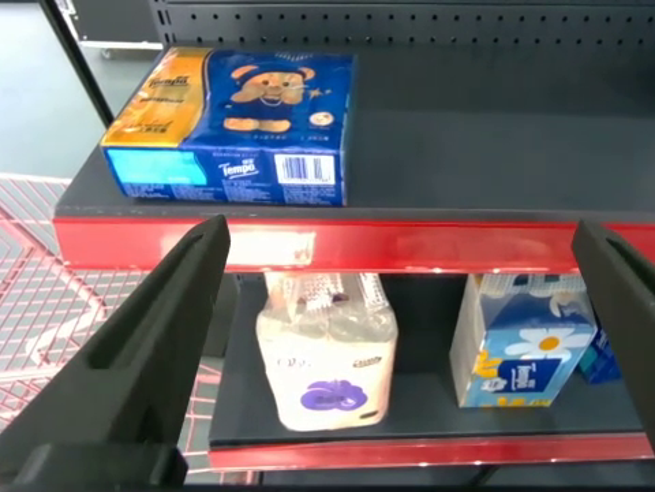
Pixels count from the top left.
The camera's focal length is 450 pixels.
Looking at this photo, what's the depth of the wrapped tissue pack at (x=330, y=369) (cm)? 57.2 centimeters
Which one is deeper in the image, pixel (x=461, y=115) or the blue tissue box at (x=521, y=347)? the blue tissue box at (x=521, y=347)
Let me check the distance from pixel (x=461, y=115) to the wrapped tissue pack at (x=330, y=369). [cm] 34.7 centimeters
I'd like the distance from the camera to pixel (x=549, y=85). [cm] 44.9 centimeters
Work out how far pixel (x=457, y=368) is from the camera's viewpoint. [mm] 684 millimeters
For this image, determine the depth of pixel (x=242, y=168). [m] 0.320 meters
